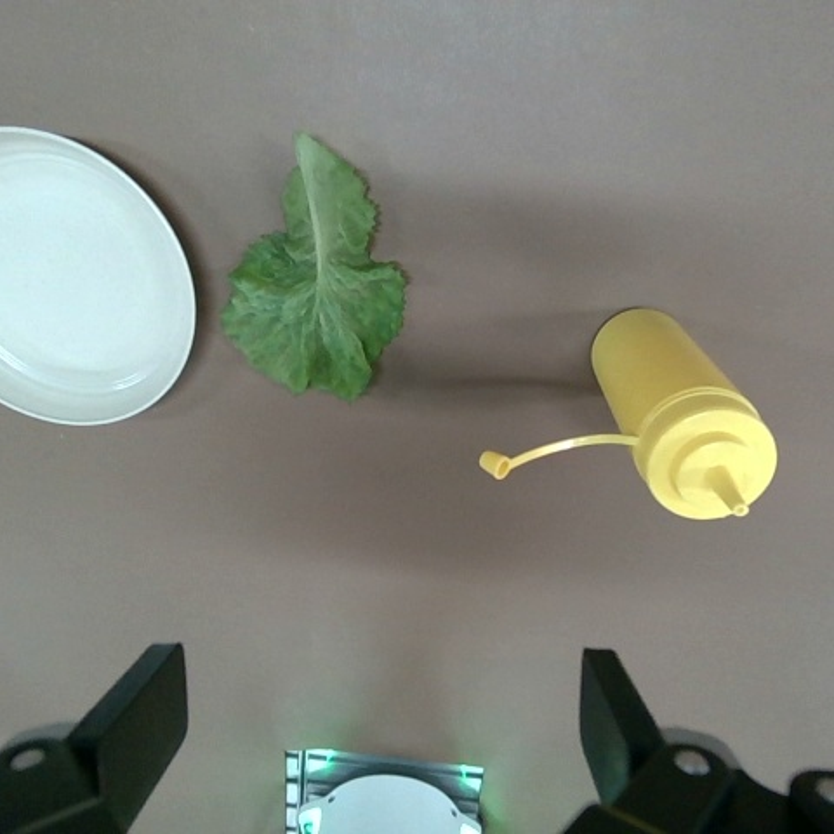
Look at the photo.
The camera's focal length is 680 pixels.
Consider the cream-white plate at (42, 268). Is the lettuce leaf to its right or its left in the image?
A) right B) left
A)
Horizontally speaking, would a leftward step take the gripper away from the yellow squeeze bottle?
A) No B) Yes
B)
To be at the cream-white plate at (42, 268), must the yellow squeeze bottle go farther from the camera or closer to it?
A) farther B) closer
A)
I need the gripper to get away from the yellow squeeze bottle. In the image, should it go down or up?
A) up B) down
B)
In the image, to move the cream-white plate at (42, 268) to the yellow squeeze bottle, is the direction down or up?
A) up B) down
B)
